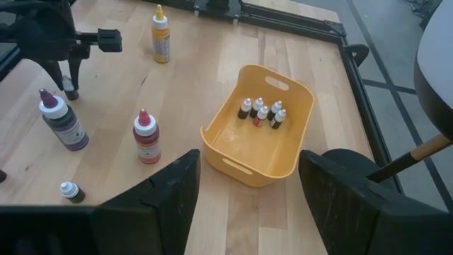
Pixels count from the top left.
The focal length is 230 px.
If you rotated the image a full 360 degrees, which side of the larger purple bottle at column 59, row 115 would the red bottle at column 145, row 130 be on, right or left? right
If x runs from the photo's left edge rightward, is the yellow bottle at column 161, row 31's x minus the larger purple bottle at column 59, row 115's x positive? yes
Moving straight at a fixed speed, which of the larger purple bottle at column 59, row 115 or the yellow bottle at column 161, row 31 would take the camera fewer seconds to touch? the larger purple bottle
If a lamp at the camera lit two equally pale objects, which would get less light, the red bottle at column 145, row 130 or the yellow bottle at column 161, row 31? the yellow bottle
